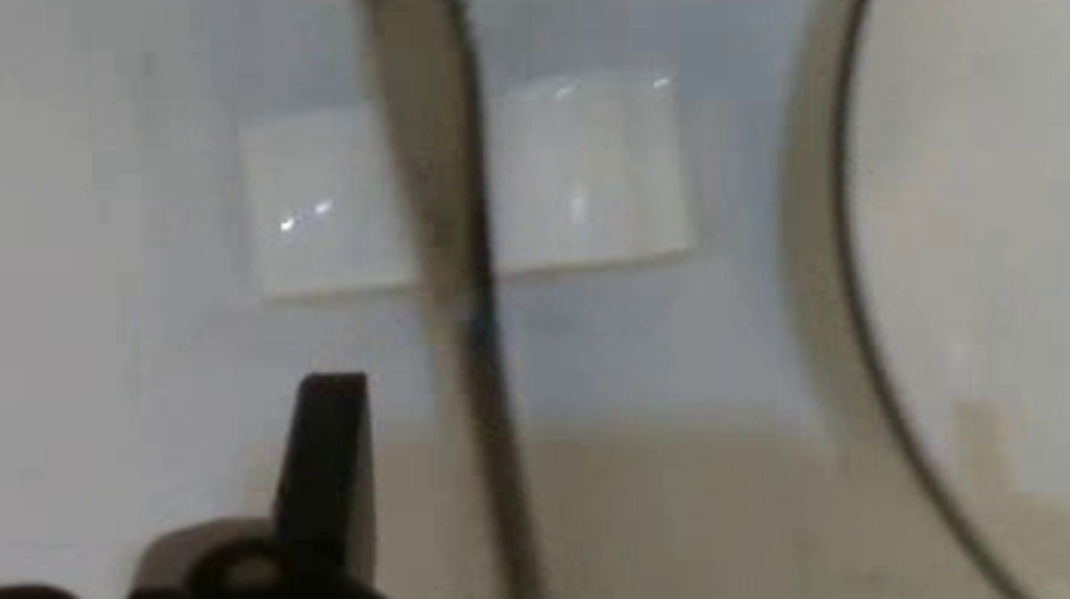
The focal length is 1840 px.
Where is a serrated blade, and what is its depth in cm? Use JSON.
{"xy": [417, 32], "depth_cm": 31.5}
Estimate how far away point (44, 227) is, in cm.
32.8
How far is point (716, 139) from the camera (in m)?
0.303
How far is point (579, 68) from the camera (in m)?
0.308
